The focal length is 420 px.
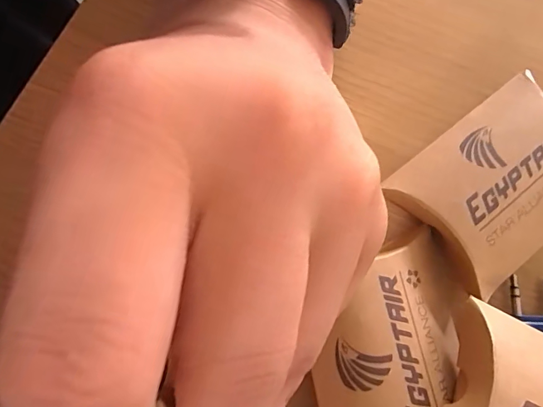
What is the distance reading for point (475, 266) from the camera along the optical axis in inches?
5.42

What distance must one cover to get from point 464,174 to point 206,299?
0.113m

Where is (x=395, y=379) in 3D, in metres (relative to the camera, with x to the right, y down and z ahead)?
(0.039, 0.055, 0.131)

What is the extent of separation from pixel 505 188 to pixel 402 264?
0.151 feet

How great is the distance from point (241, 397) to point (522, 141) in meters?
0.132

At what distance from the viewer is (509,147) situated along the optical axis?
14.5cm

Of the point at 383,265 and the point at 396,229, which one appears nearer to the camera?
the point at 383,265

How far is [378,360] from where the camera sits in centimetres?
13.3

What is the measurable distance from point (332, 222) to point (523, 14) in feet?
0.545

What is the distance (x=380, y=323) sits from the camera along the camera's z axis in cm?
13.6

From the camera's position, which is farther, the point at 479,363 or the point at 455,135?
the point at 455,135

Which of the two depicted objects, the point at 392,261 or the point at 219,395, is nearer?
the point at 219,395

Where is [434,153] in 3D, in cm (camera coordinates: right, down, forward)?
(6.2, -1.9, 15.4)

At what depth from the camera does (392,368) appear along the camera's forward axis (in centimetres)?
13.2

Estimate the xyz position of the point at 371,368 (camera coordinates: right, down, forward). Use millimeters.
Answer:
(32, 52, 132)

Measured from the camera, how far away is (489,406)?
0.384 feet

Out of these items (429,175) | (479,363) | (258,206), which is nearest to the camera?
(258,206)

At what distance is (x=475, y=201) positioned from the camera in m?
0.141

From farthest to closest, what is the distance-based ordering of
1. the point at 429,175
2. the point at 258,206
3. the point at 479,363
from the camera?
the point at 429,175, the point at 479,363, the point at 258,206

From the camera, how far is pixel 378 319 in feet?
0.447

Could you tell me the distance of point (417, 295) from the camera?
0.141m

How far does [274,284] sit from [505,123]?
12.5 cm

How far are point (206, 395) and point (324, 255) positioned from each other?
1.21 inches
